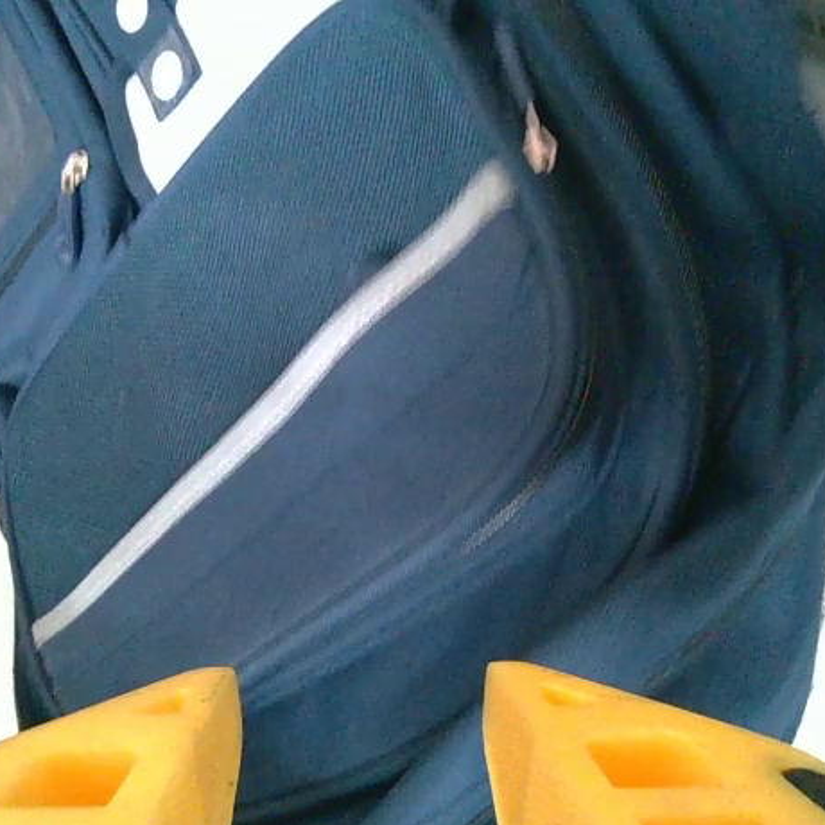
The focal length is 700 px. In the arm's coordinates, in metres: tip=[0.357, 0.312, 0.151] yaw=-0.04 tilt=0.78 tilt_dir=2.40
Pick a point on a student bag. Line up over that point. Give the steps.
Student bag: at (364, 413)
Spot straight below the gripper: (599, 582)
Gap right in the picture ≈ -0.055 m
Gap up in the picture ≈ 0.044 m
Picture right, in the arm's axes = (cos(yaw), sin(yaw)) = (cos(-0.04), sin(-0.04)) = (0.999, -0.040)
Picture up, in the arm's axes = (-sin(yaw), cos(yaw)) = (0.040, 0.999)
Move = gap right × picture right + gap up × picture up = -0.055 × (0.999, -0.040) + 0.044 × (0.040, 0.999) = (-0.053, 0.046) m
Goal = tip + move = (0.357, 0.312) + (-0.053, 0.046) = (0.304, 0.358) m
Distance to move = √((-0.053)² + 0.046²) = 0.070 m
Lined up to begin with (within 0.02 m)? 0.070 ≥ 0.02, so no
